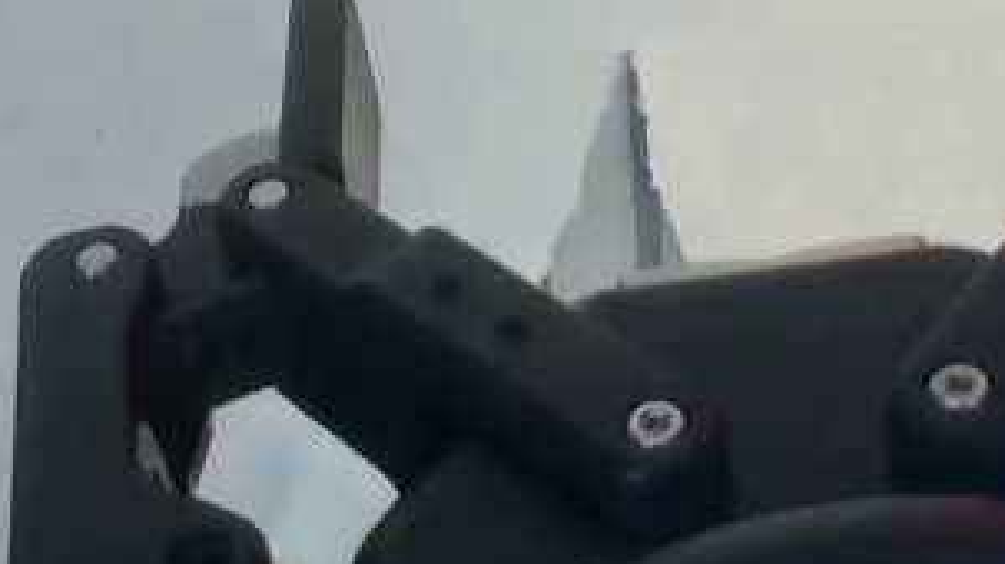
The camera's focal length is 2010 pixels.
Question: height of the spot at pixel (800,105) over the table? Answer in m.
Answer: 0.000

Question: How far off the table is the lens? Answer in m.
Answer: 0.476

